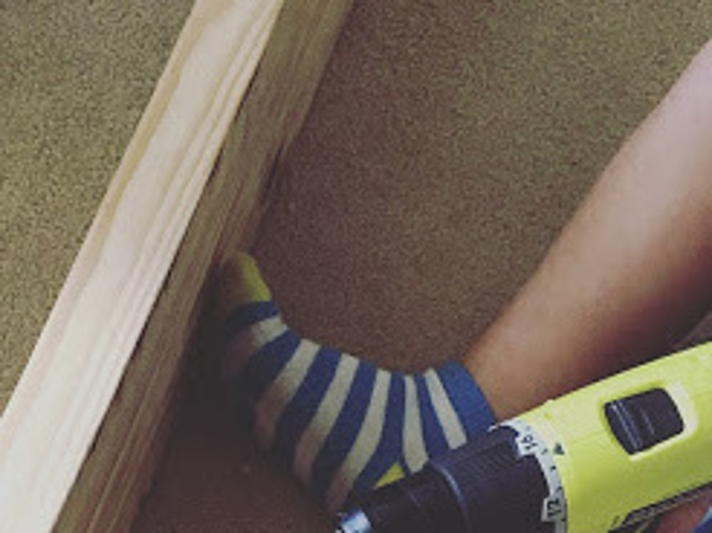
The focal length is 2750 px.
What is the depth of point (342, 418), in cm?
136.7
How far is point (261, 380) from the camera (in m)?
1.36
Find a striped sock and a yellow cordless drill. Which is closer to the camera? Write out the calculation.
Striped sock: pixel (334, 398), depth ≈ 136.8 cm
Yellow cordless drill: pixel (574, 496), depth ≈ 117.8 cm
Compare the depths: 117.8 < 136.8
Closer: yellow cordless drill
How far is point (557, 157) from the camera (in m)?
1.53
